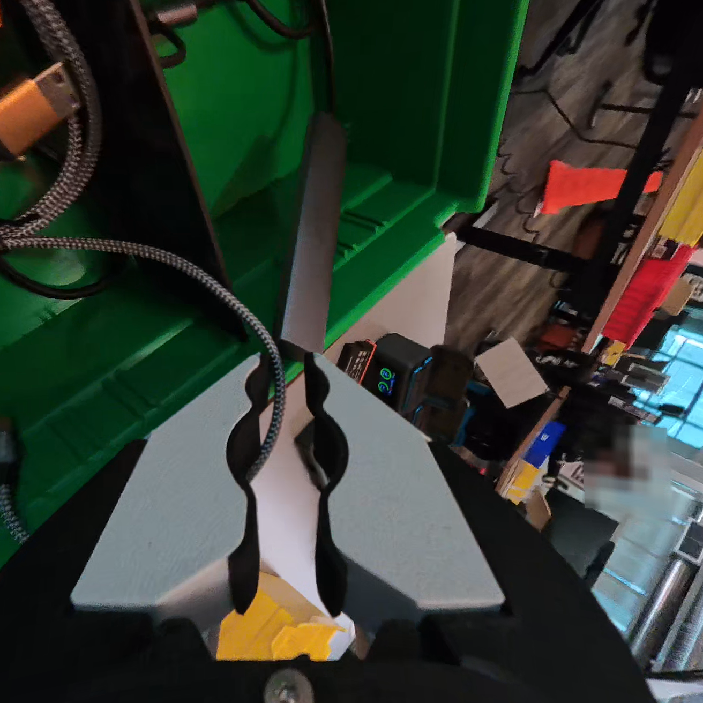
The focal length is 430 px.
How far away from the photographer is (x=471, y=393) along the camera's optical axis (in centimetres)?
315.3

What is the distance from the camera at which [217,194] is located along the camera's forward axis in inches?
8.73

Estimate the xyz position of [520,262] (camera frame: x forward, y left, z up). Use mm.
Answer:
(3399, -1162, 604)

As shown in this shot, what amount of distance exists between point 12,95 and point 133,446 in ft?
0.333

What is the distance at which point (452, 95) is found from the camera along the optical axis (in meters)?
0.214

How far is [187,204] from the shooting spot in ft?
0.436

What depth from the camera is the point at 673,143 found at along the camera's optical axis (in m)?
1.653

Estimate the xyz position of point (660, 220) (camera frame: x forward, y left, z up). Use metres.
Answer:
(1.483, -0.890, 0.371)

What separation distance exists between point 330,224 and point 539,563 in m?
0.130

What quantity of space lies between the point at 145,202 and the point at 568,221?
13.943ft

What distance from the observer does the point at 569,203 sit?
2.984m

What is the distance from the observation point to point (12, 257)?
0.506ft

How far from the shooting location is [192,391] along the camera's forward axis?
0.151 metres

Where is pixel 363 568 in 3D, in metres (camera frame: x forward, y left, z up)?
(0.066, -0.001, -0.034)

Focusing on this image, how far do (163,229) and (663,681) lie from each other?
2.830 ft

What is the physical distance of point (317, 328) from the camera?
153 millimetres
